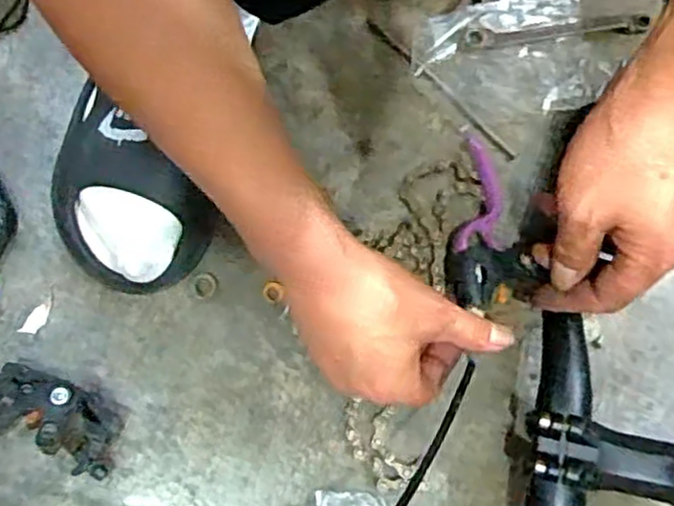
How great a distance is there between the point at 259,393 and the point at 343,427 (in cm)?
6.0

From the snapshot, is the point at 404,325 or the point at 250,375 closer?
the point at 404,325

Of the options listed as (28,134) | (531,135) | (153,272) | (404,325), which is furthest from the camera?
(531,135)

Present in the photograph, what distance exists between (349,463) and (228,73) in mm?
272

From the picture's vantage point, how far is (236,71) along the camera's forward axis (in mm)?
309

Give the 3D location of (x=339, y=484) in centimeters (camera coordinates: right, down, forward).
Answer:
(0.0, 14.9, 45.1)

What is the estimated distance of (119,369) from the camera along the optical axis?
449 millimetres

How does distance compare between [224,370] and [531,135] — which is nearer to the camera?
[224,370]

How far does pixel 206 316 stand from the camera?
0.47m

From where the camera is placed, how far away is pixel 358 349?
1.234 feet

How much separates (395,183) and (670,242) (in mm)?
192

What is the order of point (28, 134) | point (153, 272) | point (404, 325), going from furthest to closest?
1. point (28, 134)
2. point (153, 272)
3. point (404, 325)

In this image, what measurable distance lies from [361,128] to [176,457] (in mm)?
270

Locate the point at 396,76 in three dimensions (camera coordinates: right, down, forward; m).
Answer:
(0.043, -0.136, 0.526)

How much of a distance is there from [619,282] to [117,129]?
0.31 meters

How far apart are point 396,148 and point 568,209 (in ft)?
0.53

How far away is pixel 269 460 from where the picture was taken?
0.45 metres

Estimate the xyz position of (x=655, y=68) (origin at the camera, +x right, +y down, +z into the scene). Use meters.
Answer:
(0.149, -0.088, 0.346)

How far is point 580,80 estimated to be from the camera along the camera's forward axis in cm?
54.0

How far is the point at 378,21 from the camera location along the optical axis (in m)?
0.54

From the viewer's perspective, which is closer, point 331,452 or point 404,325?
point 404,325

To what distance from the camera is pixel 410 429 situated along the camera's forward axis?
1.522 ft

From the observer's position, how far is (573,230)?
392 mm
